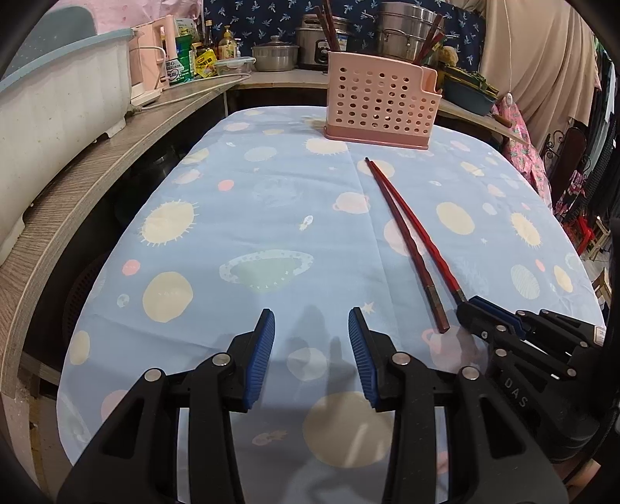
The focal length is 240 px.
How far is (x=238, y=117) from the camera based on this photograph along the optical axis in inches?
16.70

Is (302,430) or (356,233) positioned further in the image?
(356,233)

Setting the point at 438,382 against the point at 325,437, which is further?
the point at 325,437

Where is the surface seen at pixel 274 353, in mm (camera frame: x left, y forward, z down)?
(23, 143, 66)

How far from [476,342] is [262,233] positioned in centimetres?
20.5

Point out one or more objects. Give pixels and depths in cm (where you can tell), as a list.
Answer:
- wooden counter [116, 155]: 19.8 cm
- holder [381, 105]: 30.1 cm
- white dish tub [58, 97]
- pink kettle [150, 66]

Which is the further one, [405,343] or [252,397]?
[405,343]

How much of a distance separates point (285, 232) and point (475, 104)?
911 millimetres

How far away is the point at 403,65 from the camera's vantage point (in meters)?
0.245

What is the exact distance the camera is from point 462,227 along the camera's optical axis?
0.227 metres

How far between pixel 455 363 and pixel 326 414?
9.9cm

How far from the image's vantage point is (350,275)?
18.4 cm

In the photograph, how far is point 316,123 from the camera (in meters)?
0.393

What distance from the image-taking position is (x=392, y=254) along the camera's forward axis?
0.652ft

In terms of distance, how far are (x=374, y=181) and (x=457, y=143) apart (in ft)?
1.017

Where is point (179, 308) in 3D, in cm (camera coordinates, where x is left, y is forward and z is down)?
(10.0, 15.8, 4.3)

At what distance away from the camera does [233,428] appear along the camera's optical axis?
10.8 cm

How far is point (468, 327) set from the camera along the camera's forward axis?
145 mm
